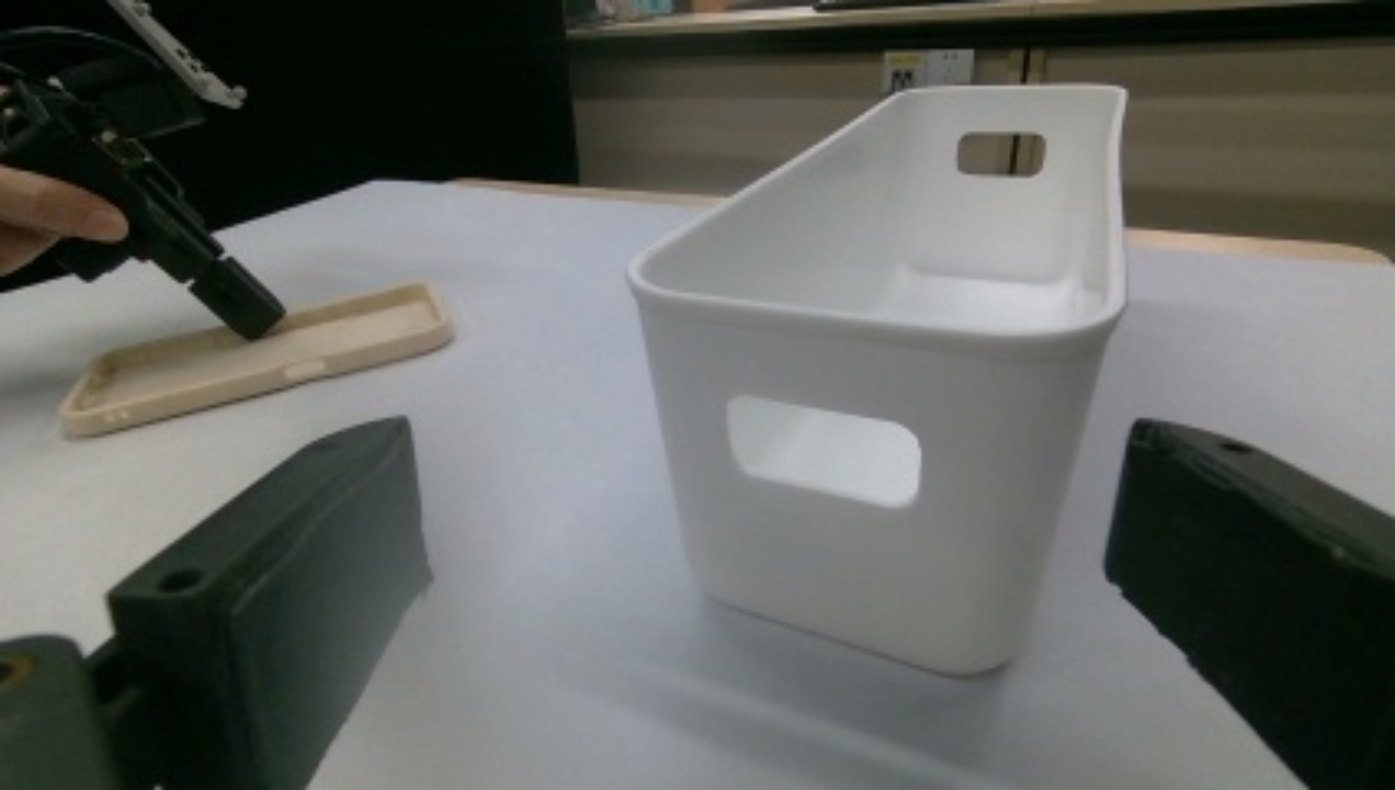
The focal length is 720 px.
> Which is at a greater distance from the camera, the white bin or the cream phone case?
cream phone case
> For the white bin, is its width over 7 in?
No.
